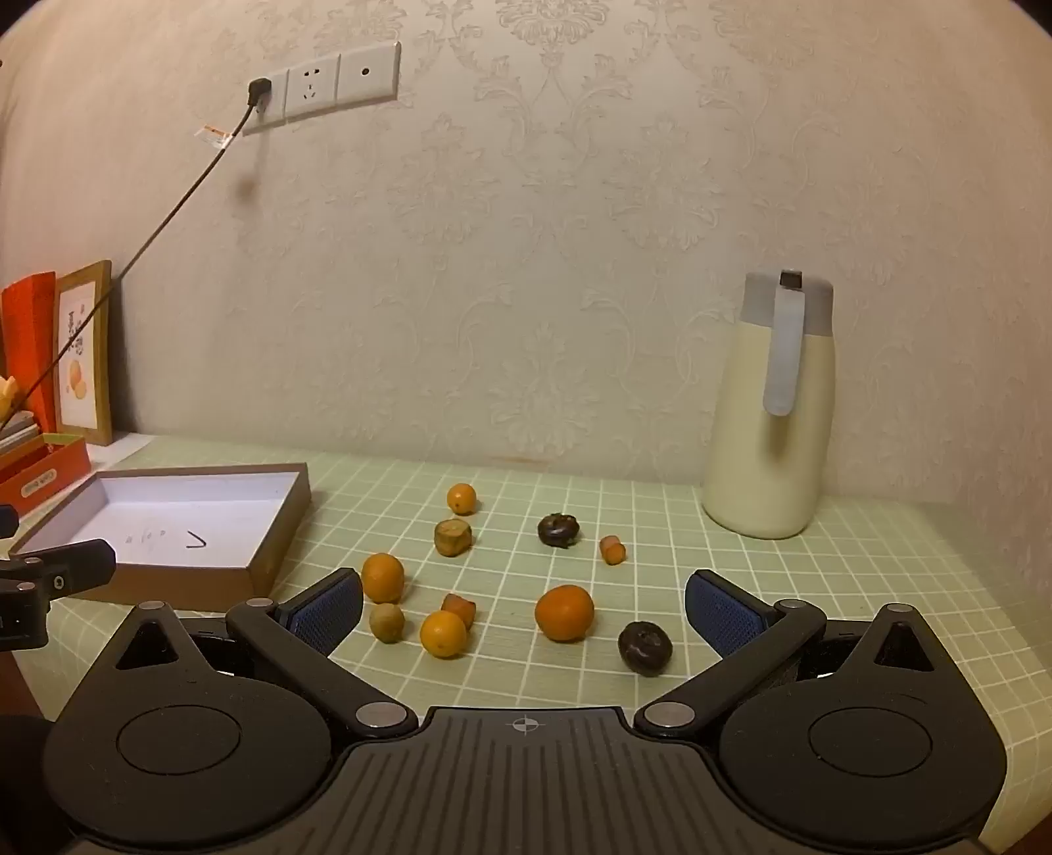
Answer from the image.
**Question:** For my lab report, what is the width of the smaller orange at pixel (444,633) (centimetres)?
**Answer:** 3.3cm.

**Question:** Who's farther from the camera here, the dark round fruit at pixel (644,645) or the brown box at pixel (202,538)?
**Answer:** The brown box.

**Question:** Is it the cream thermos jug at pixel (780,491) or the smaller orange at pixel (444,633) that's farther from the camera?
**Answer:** The cream thermos jug.

